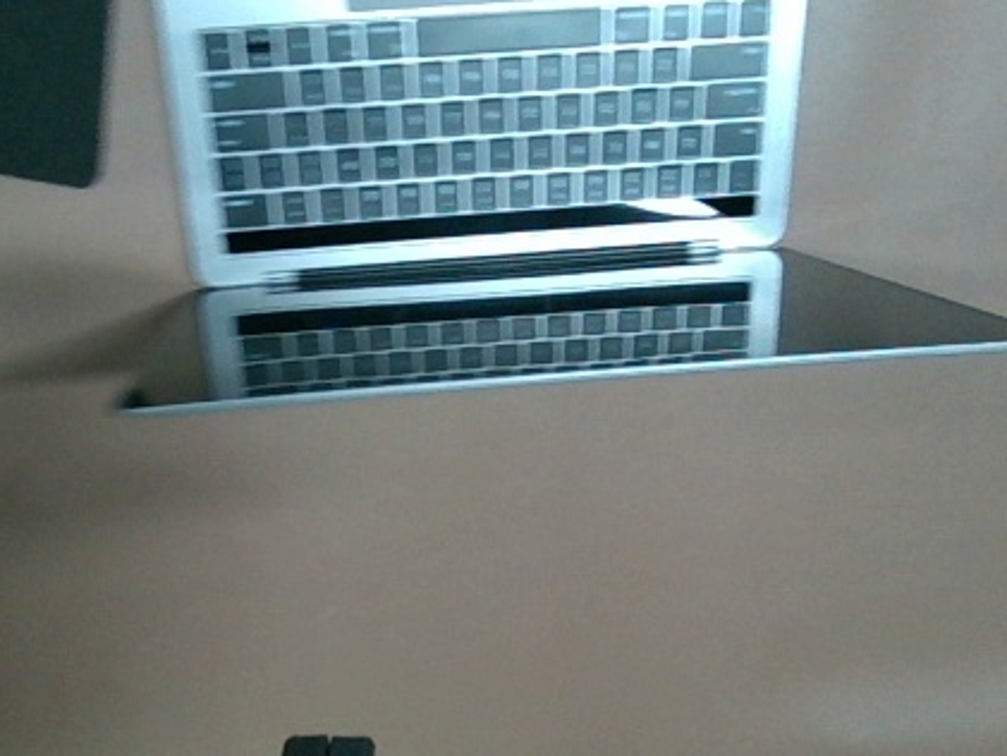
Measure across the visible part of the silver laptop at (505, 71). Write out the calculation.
Real span ~ 30.5 cm
Edge pixels: (166, 71), (797, 71)
Apparent span = 797 - 166 = 631 px
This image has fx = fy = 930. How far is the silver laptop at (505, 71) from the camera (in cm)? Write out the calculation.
Depth = focal length * real span / apparent span = 930 * 30.5 / 631 = 45.0 cm
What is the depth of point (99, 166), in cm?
44.8
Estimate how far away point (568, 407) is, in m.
0.51
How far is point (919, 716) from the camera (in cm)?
61.1
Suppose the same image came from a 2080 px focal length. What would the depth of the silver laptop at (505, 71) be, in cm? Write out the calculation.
Depth = focal length * real span / apparent span = 2080 * 30.5 / 631 = 100.5 cm
